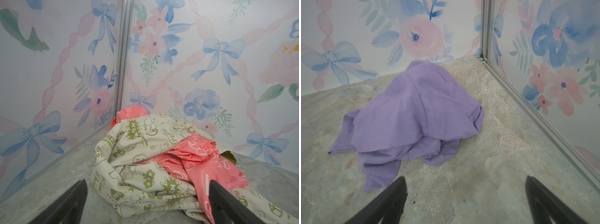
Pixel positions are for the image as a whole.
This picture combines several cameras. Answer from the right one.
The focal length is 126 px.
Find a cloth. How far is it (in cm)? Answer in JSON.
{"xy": [416, 108], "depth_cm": 20.7}
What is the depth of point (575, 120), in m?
0.268
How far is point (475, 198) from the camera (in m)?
0.197
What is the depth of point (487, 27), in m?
0.456
